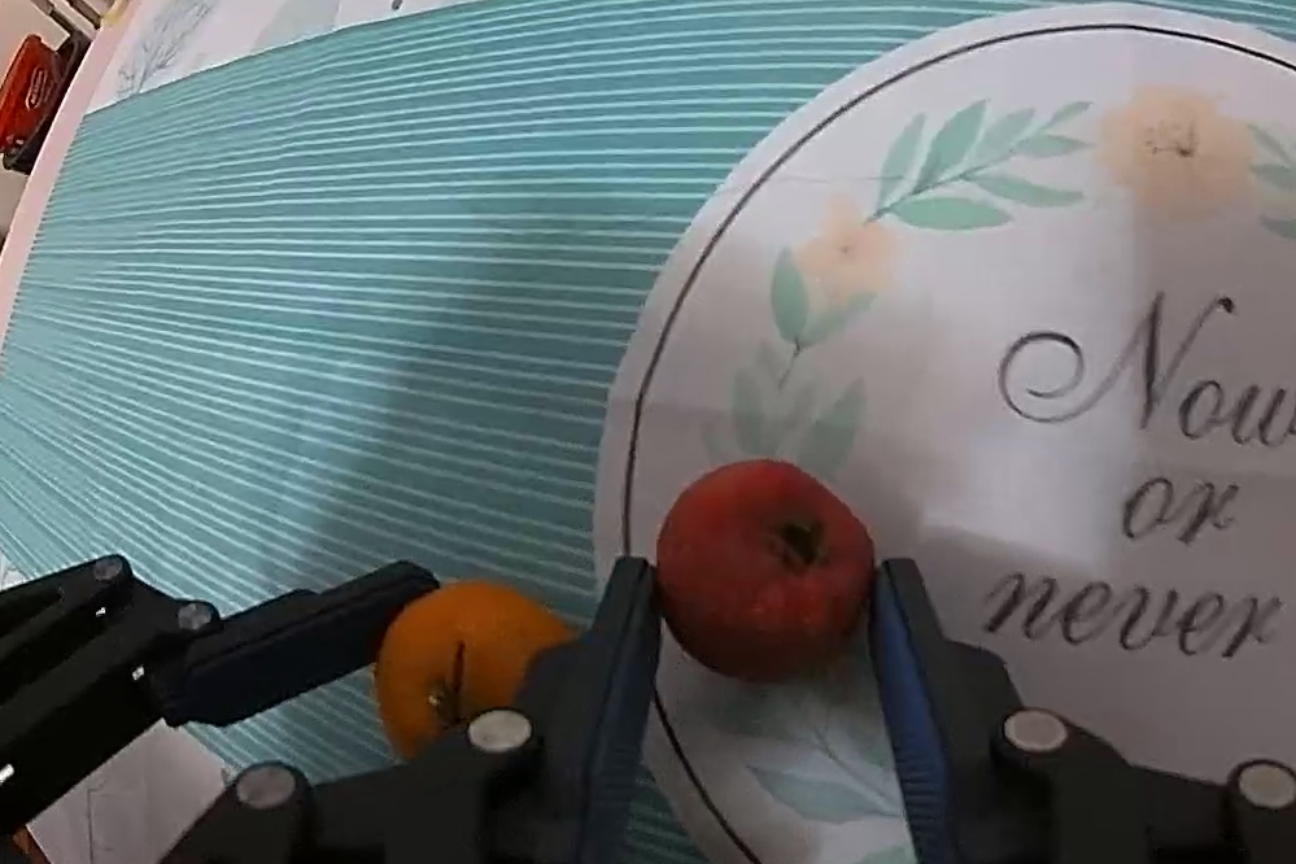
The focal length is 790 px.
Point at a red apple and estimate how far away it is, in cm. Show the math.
Location: (768, 564)
Edge pixels: (745, 462), (790, 679)
Apparent size = √((790 - 745)² + (679 - 462)²) = 222 px
Physical size ≈ 3.3 cm
Distance from the camera = focal length · physical size / apparent size = 790 · 3.3 / 222 = 11.7 cm
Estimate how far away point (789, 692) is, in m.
0.13
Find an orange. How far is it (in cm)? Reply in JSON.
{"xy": [461, 649], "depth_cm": 11.8}
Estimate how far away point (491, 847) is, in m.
0.06
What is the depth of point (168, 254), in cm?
22.6
